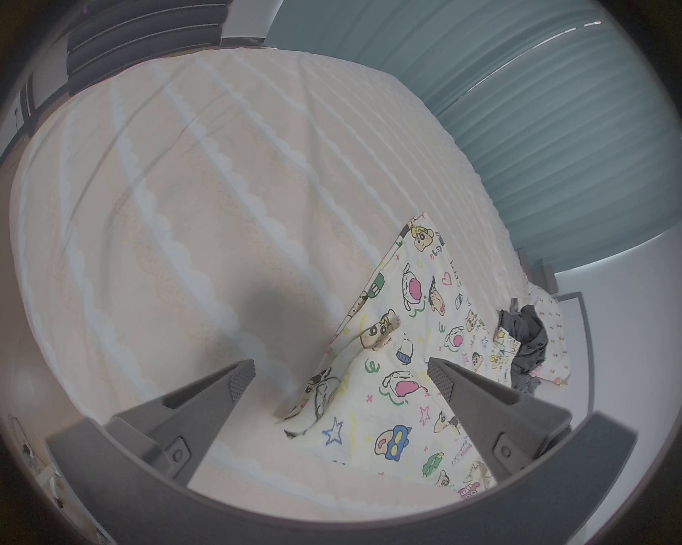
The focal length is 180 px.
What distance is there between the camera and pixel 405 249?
233 mm

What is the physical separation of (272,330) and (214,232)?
0.09 metres

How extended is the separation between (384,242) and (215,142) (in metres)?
0.22

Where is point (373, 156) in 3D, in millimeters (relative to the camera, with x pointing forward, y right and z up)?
(274, 57, 194)

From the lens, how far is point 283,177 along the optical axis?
6.76 inches

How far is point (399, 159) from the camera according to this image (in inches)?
12.64

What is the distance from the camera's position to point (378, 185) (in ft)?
0.83

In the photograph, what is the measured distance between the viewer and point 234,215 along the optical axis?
0.452 feet

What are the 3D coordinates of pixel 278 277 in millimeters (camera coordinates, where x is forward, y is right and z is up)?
(145, -49, -5)

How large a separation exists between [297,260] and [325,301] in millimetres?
43

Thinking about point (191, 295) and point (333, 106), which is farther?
point (333, 106)

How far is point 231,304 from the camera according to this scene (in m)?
0.12

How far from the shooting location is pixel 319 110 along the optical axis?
241mm

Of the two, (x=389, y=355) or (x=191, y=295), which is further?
(x=389, y=355)

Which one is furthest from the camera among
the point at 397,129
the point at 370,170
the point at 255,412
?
the point at 397,129

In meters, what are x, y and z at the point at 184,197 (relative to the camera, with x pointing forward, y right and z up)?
(0.117, -0.127, 0.061)

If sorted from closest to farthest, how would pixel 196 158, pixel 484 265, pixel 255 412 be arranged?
pixel 255 412 → pixel 196 158 → pixel 484 265

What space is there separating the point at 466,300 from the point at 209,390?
1.245 ft

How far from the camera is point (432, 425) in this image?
6.73 inches

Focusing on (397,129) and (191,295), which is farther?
(397,129)

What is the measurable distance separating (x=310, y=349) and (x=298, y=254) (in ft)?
0.27

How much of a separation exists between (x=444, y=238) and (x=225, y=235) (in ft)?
1.16

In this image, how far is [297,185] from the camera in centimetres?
17.7
